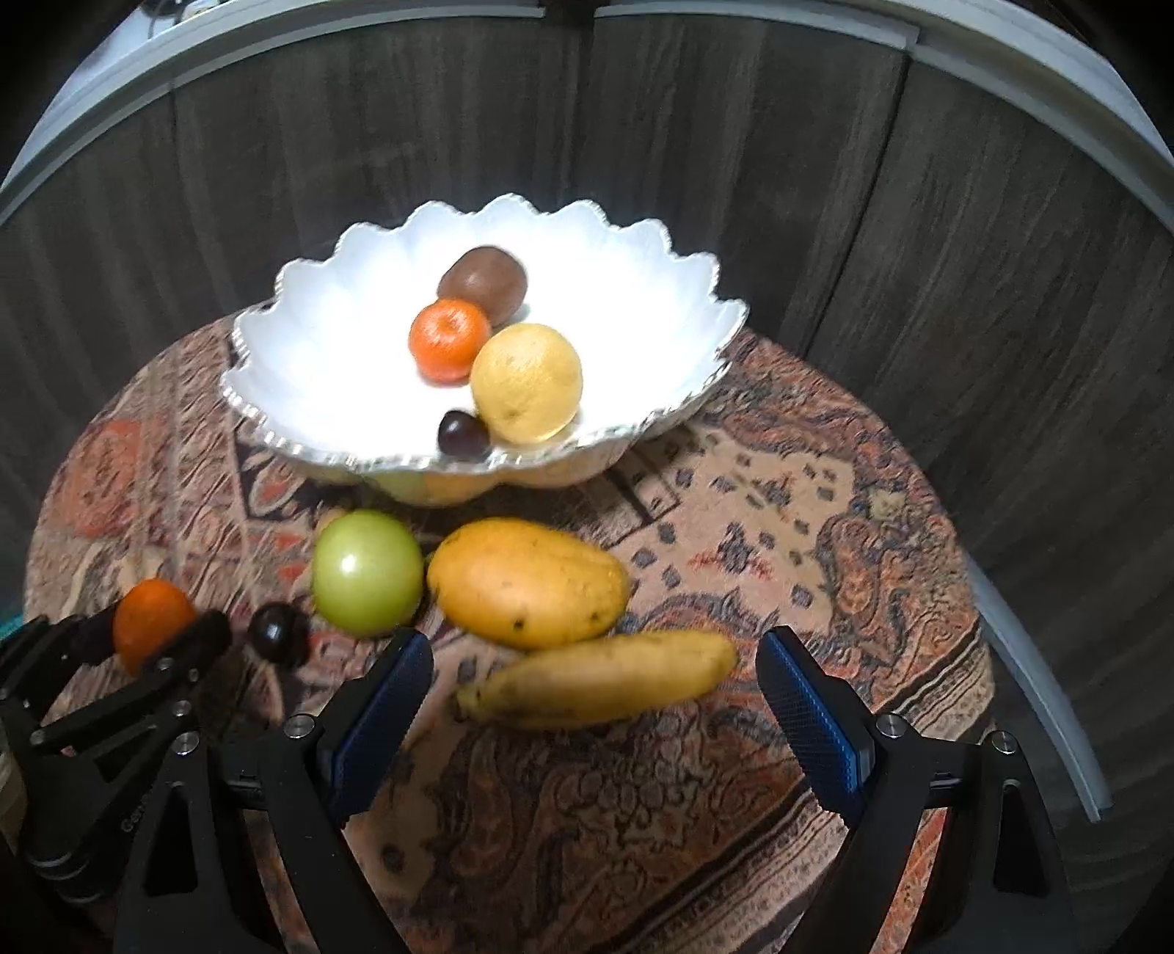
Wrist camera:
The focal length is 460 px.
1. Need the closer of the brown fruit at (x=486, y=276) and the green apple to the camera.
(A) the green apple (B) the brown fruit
A
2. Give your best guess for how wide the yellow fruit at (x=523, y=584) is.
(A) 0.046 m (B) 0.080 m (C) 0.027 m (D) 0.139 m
A
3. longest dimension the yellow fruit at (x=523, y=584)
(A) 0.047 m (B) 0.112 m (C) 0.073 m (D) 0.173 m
C
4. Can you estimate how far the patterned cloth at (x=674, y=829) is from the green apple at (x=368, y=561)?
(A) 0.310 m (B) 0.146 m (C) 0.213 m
B
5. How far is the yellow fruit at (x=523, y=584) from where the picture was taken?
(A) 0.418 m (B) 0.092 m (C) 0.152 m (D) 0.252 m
C
